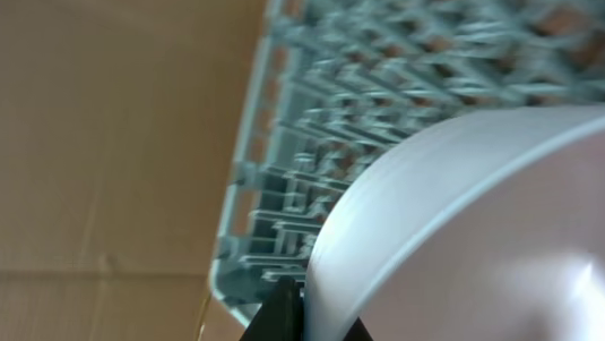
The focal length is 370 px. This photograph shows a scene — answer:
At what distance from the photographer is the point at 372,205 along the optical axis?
0.08 metres

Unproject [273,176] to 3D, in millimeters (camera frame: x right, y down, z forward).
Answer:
(-39, 7, 482)

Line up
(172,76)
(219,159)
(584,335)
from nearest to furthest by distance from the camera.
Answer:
(584,335)
(172,76)
(219,159)

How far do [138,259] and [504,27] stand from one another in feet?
1.90

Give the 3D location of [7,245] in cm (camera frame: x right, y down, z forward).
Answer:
(-39.3, 9.9, 48.2)

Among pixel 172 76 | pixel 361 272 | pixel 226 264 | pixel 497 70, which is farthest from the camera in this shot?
pixel 172 76

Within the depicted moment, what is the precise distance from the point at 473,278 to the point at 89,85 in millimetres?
549

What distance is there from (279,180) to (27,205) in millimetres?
341

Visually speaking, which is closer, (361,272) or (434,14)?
(361,272)

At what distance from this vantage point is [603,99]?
24.3cm

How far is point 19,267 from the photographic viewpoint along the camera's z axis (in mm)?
494

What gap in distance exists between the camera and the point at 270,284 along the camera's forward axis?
1.511 feet

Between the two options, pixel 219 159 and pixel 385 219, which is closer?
pixel 385 219

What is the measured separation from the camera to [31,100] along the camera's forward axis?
0.47m

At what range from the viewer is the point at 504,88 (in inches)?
11.56

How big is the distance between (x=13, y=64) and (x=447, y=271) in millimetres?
559

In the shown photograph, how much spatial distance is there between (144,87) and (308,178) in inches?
11.51

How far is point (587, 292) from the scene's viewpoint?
11.1 cm

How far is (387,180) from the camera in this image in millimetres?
81

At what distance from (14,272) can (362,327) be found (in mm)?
594

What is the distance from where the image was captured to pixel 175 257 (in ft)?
2.04

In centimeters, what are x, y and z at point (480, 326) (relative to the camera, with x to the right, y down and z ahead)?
(5.7, 5.0, 11.8)
